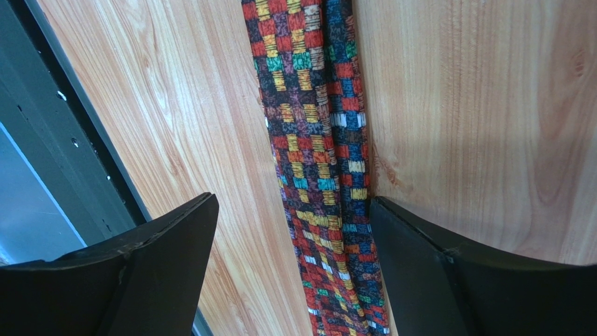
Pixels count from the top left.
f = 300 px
What distance separates the fabric at pixel (315, 140) from the camera? A rough figure will do. Answer in a sentence. Seen from the camera, the fabric at pixel (315, 140) lies at a depth of 135mm.
how far left or right do the fingers have to go to be in line with the fabric at pixel (315, 140)
A rough figure will do. Answer in a sentence. In the left-right direction, the fabric at pixel (315, 140) is displaced from the claw by 10mm to the right.
